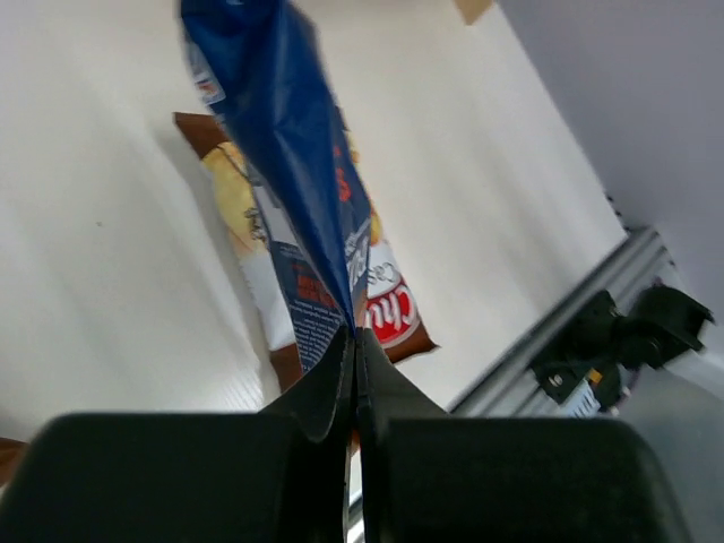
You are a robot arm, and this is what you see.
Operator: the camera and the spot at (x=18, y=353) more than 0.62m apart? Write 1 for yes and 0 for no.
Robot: 0
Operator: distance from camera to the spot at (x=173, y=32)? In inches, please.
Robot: 17.2in from the camera.
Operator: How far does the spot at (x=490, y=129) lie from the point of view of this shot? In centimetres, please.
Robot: It's 62.3cm away.
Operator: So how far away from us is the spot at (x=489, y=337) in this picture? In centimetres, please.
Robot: Roughly 53.7cm from the viewpoint.
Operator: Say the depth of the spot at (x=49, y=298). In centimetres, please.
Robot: Around 34.2cm.
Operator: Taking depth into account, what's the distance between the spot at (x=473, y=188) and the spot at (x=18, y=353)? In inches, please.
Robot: About 20.0in apart.
